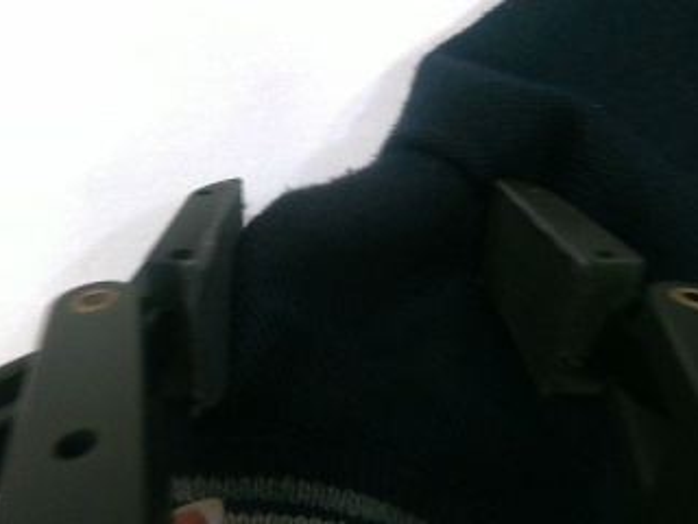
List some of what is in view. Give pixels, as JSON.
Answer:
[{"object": "fabric", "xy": [365, 328]}]

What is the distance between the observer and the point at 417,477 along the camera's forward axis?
92 mm

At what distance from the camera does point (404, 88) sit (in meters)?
0.130

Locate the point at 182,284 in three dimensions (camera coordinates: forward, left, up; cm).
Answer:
(7.7, 2.8, -0.4)

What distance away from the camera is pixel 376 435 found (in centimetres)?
9.4

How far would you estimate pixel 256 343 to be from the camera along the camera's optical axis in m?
0.091

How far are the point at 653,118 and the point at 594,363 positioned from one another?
0.260 feet

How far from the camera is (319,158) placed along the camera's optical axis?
122 millimetres

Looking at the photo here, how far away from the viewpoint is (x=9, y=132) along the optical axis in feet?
0.384

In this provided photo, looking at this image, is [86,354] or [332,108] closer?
[86,354]

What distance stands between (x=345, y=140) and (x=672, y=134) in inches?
3.42

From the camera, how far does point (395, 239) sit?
0.100m

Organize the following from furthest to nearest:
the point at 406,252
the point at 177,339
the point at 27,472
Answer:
1. the point at 406,252
2. the point at 177,339
3. the point at 27,472

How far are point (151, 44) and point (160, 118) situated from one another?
0.023 m

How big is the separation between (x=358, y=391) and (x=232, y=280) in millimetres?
34

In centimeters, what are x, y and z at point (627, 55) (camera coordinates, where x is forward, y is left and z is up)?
(12.9, -7.5, 5.6)

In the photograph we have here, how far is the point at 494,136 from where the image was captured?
0.105m

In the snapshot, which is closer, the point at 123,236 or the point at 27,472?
the point at 27,472
